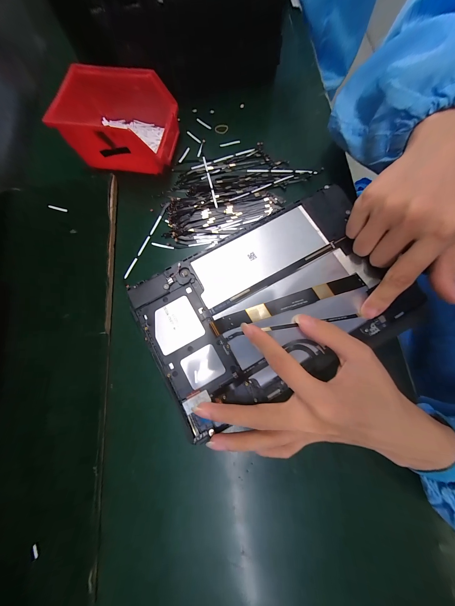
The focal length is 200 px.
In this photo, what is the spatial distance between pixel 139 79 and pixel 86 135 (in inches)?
4.17

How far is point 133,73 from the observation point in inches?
10.64

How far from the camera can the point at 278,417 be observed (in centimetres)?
14.9

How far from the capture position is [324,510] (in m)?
0.383

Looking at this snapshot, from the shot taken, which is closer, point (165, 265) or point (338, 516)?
point (165, 265)

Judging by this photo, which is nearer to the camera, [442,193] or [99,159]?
[442,193]

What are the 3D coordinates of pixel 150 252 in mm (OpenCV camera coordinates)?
(-108, -71, 284)

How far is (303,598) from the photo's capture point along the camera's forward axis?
0.911ft

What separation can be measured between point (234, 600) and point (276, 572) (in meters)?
0.071

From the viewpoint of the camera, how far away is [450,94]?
151 mm

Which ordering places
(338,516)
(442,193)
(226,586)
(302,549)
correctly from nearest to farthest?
(442,193) → (226,586) → (302,549) → (338,516)

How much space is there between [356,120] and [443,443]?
0.322 m

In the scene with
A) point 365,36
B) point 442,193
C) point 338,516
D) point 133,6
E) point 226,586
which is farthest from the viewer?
point 365,36

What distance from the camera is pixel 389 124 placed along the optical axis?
0.583 ft

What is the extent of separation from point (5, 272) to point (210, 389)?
26.15 inches

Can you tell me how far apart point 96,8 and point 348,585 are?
84.2 cm

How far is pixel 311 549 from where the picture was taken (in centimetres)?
33.2

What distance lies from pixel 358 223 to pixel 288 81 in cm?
36.2

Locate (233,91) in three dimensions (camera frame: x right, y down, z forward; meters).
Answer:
(0.009, -0.346, 0.333)

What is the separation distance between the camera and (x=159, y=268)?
281mm

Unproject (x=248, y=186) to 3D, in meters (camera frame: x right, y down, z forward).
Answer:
(0.031, -0.170, 0.297)

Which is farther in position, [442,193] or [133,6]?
[133,6]

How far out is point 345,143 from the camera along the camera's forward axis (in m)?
0.236
